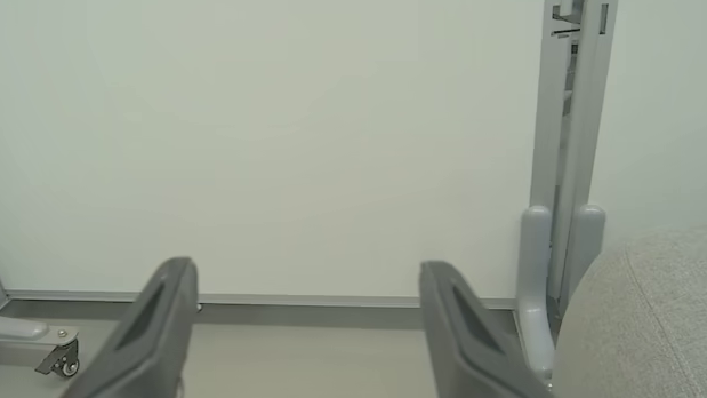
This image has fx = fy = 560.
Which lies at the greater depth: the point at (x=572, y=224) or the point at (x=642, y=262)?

point at (x=572, y=224)

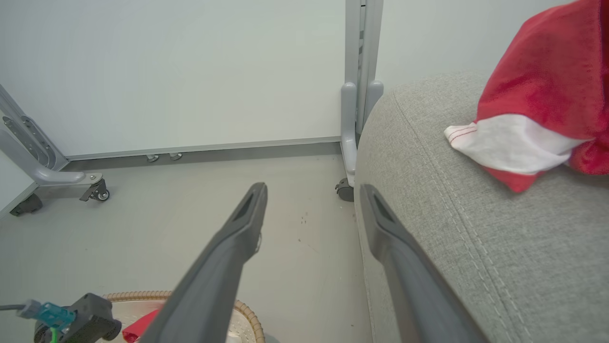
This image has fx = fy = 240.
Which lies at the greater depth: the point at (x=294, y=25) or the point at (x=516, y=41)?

point at (x=294, y=25)

